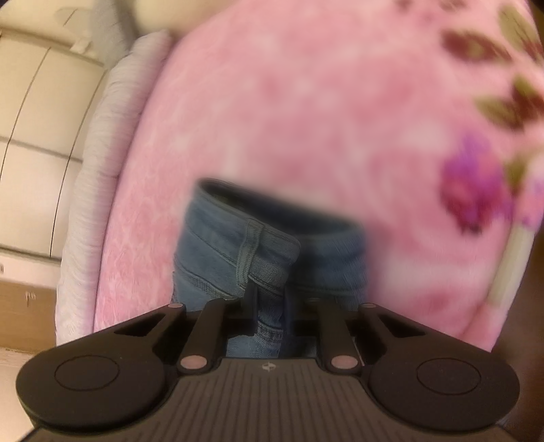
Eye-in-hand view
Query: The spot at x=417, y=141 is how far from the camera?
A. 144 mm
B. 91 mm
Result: A.
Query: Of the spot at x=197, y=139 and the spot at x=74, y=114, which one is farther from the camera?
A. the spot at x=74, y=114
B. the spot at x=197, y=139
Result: A.
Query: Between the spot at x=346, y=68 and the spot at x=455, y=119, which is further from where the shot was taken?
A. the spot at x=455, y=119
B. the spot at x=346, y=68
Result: B.
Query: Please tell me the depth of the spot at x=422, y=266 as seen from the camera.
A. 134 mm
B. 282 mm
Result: A.
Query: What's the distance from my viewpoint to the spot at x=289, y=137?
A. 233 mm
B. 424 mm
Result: A.
